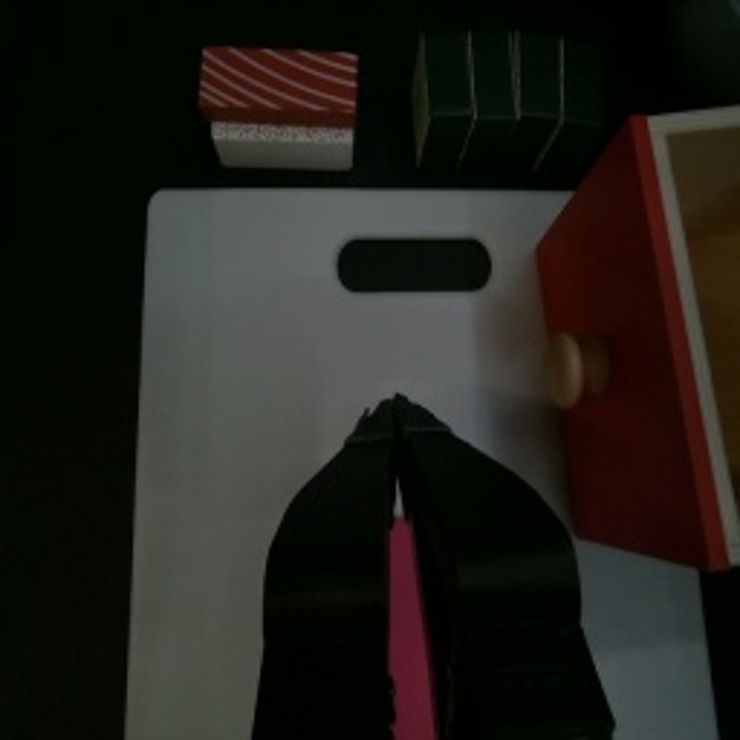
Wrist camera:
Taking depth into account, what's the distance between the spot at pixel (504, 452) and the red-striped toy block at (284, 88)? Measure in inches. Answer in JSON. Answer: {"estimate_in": 6.7}
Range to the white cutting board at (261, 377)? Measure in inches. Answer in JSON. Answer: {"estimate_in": 8.7}
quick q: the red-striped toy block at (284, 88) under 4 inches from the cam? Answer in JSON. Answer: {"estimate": false}
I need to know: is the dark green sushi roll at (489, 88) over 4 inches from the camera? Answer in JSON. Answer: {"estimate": true}
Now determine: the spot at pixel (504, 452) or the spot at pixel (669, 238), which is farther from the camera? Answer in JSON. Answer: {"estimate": "spot at pixel (504, 452)"}
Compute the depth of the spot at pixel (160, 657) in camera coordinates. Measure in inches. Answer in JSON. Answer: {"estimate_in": 7.9}
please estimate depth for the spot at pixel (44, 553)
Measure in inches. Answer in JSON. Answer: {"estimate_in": 8.2}
